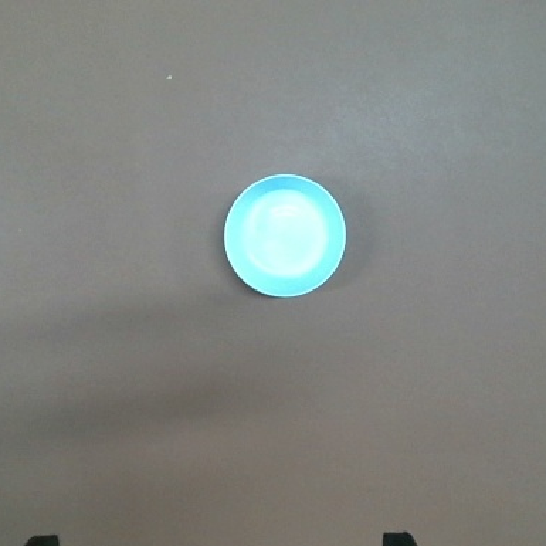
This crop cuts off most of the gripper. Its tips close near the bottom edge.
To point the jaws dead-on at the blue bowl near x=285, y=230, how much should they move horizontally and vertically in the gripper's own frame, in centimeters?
4.3 right / 12.8 up
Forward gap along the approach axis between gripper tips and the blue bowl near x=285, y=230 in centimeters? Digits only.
42.8
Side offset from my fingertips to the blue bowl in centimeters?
4.3 right
